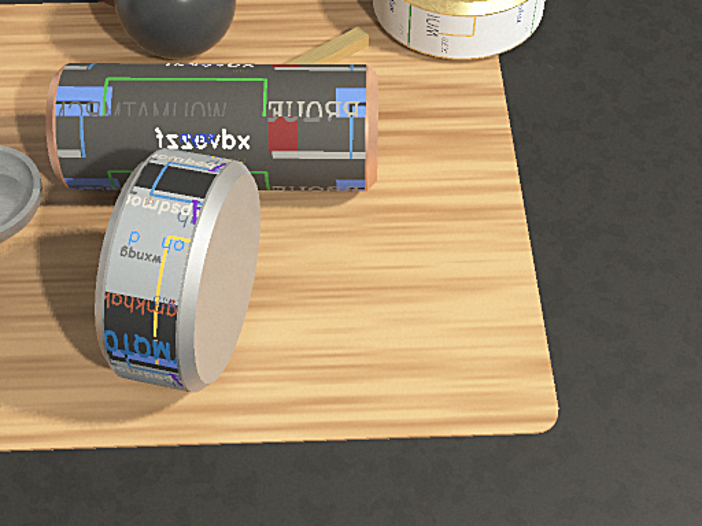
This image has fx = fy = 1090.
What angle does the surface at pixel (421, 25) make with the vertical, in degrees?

About 0°.

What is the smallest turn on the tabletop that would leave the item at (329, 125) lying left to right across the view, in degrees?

About 1°.

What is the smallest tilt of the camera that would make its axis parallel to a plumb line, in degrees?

About 37°.

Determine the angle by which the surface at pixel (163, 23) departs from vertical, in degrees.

About 14°.

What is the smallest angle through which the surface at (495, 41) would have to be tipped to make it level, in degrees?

About 90°.

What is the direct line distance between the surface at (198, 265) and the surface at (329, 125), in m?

About 0.106 m.

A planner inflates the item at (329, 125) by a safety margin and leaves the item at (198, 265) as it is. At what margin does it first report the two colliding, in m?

About 0.018 m.

